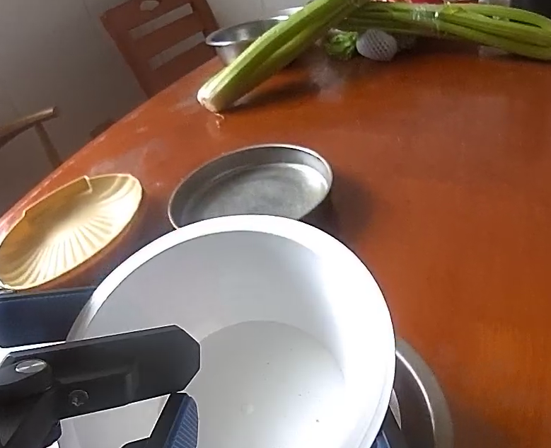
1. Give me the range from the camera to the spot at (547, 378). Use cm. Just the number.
19.6
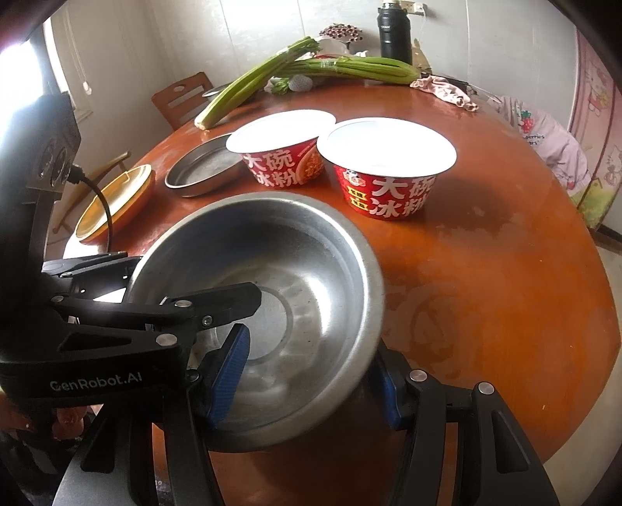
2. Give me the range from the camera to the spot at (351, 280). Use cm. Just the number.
11.8
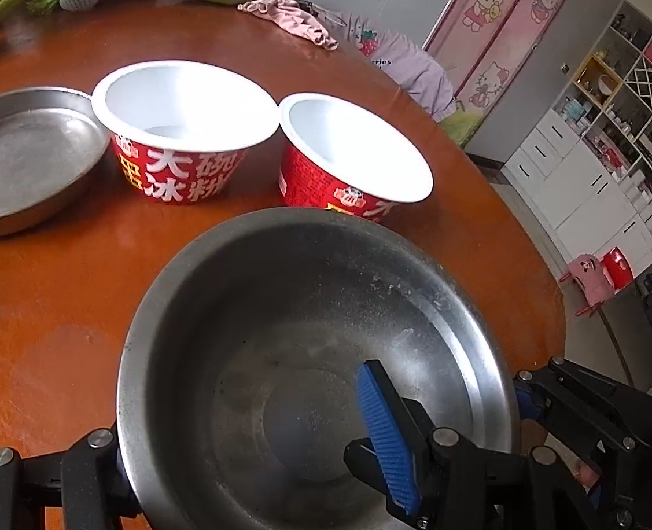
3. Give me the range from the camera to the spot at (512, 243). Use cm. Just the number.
35.7
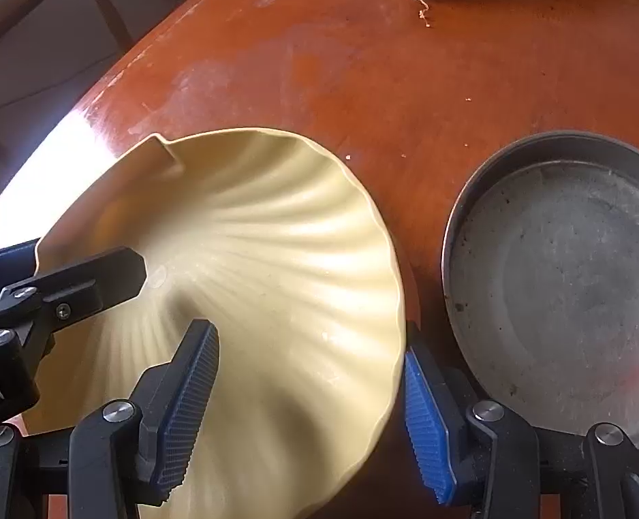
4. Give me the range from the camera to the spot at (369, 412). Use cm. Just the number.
10.7
